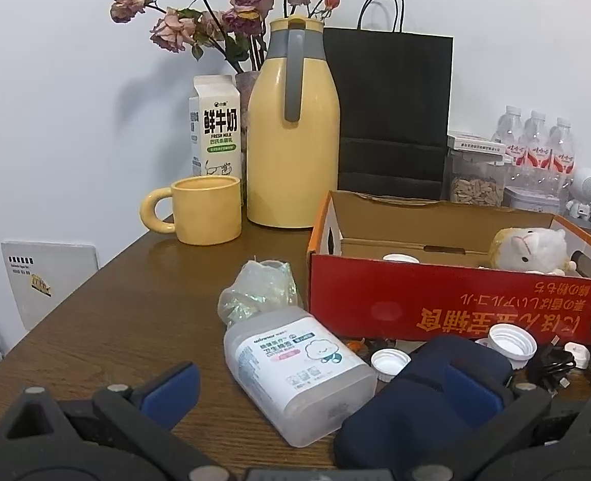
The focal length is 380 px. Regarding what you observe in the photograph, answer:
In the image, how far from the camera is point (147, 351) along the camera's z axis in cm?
28.4

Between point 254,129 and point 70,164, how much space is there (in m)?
0.619

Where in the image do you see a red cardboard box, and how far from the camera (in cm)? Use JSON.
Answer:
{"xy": [476, 308], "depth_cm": 27.1}

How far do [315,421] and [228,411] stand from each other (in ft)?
0.212

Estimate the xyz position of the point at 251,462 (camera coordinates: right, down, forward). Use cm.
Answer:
(-2.7, 12.3, 18.8)

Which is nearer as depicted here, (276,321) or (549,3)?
(276,321)

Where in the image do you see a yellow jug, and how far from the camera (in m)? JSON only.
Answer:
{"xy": [294, 133], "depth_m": 0.514}

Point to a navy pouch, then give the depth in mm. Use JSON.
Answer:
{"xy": [427, 399], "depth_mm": 197}

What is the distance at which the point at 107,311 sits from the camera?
34.0 centimetres

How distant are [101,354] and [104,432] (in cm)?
22.8

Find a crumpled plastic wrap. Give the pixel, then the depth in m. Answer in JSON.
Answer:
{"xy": [259, 287], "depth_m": 0.282}

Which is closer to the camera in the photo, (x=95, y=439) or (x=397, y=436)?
(x=95, y=439)

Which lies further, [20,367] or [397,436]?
[20,367]

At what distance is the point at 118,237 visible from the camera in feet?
2.981

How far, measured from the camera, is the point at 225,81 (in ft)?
2.032

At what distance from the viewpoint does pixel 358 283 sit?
27.8 centimetres

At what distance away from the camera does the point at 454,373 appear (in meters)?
0.121

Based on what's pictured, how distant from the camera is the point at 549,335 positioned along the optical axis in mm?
272

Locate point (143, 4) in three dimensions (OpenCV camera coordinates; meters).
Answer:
(-0.279, -0.428, 0.554)

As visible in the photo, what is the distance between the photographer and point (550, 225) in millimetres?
455

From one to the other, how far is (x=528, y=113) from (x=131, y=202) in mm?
936

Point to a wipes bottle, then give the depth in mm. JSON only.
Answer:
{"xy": [298, 368], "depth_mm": 207}
